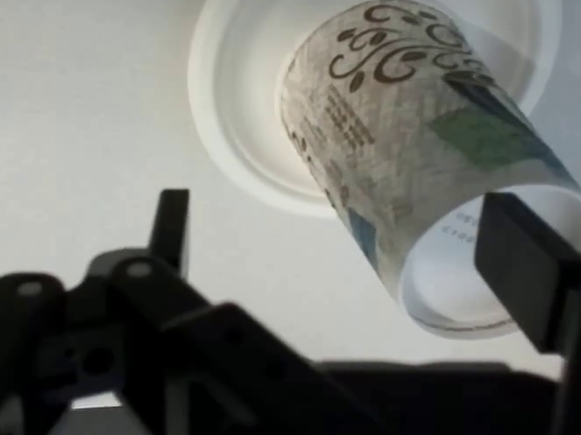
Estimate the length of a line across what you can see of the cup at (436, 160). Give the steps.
Physical size: about 6.6 cm
Edge pixels: (347, 229), (514, 101)
Size in pixels = sqrt((514 - 347)^2 + (229 - 101)^2) = 210 px
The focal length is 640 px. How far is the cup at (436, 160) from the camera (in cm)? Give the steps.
Depth = focal length * physical size / size in pixels = 640 * 6.6 / 210 = 20.1 cm
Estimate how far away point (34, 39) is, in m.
0.248
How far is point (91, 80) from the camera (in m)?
0.261
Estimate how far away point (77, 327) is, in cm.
11.1
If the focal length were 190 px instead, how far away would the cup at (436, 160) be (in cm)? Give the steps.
Depth = focal length * physical size / size in pixels = 190 * 6.6 / 210 = 6.0 cm
